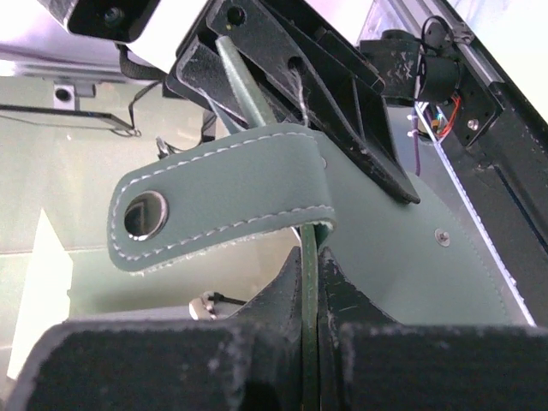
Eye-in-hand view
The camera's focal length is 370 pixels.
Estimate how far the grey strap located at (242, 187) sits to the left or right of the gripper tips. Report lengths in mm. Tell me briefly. 19 mm left, more or less.
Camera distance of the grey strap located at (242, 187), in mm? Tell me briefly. 100 mm, roughly.
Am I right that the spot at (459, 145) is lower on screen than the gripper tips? No.
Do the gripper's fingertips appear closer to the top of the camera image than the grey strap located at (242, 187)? No.
